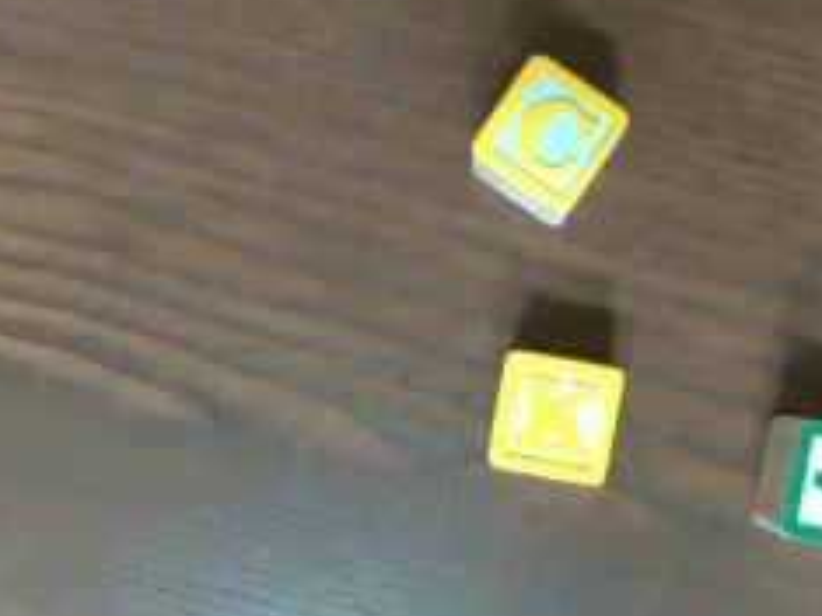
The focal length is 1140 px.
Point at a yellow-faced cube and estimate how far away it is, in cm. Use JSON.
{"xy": [554, 131], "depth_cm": 28.5}
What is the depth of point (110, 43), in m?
0.319
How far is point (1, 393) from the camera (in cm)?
32.8
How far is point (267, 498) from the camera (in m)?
0.326
